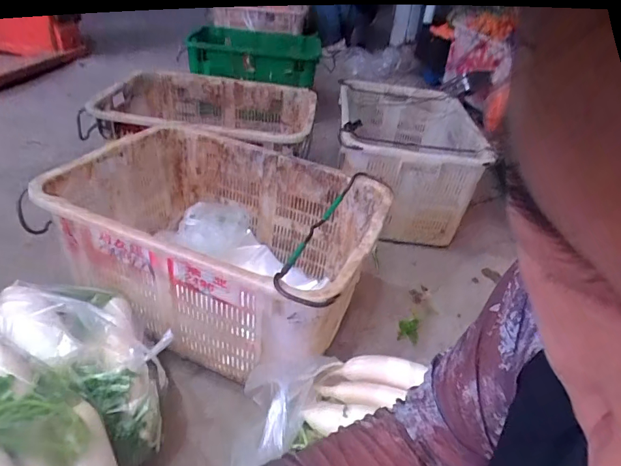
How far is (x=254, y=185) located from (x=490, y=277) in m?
0.764

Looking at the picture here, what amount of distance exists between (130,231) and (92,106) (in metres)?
0.492

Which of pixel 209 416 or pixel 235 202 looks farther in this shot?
pixel 235 202

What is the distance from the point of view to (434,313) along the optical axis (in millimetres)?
1168

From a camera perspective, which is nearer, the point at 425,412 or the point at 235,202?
the point at 425,412

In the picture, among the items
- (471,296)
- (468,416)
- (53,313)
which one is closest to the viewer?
(468,416)

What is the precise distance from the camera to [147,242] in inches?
28.11

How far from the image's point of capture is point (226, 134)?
1.065 meters

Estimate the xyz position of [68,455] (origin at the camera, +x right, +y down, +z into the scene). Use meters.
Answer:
(-0.306, 0.281, 0.531)

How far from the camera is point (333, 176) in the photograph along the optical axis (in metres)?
1.046

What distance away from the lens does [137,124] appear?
106.3 cm

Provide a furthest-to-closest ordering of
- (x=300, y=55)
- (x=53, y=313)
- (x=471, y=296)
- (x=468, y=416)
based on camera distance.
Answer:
(x=300, y=55)
(x=471, y=296)
(x=53, y=313)
(x=468, y=416)

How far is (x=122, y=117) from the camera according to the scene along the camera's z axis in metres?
1.047

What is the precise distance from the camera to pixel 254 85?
1.423m

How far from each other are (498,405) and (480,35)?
1919 mm

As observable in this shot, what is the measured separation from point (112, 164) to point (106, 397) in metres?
0.528

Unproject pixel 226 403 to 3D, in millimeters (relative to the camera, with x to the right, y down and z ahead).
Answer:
(-177, 355, 877)

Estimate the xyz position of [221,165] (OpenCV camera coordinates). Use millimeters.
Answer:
(-239, -181, 1126)

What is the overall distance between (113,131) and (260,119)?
29.44 inches

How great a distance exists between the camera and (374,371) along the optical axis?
83.6 centimetres

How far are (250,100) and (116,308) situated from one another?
0.988m

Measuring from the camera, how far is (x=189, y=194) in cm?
117.1

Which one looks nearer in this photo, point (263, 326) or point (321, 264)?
point (263, 326)
